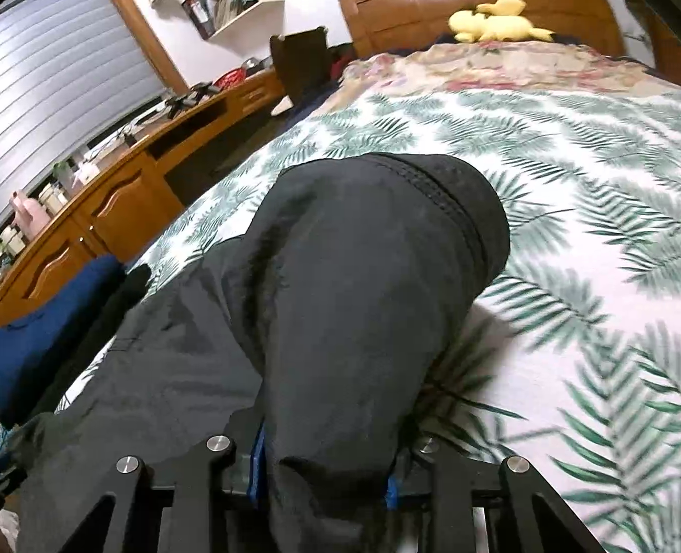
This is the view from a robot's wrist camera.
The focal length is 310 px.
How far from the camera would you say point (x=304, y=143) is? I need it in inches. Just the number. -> 22.6
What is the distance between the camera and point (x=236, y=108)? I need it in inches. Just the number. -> 48.7
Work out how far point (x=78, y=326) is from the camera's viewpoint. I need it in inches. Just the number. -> 11.4
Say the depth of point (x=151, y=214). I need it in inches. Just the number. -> 40.6
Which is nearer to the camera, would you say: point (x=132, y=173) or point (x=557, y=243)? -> point (x=557, y=243)
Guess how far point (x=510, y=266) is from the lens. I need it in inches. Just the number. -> 6.7
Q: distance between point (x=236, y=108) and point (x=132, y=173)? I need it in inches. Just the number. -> 22.4
